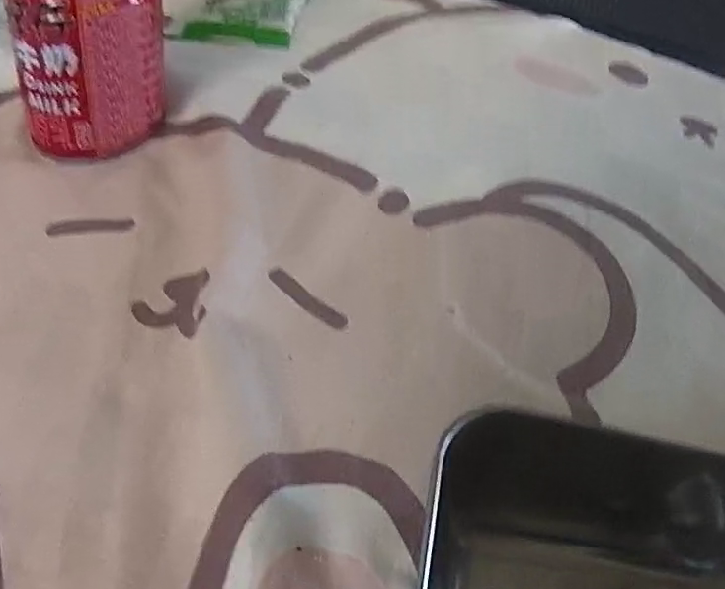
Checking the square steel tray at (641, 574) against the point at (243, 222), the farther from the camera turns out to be the point at (243, 222).
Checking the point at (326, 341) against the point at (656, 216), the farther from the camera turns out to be the point at (656, 216).
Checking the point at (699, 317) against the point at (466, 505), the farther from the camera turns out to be the point at (699, 317).
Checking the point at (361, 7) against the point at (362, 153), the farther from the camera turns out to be the point at (361, 7).
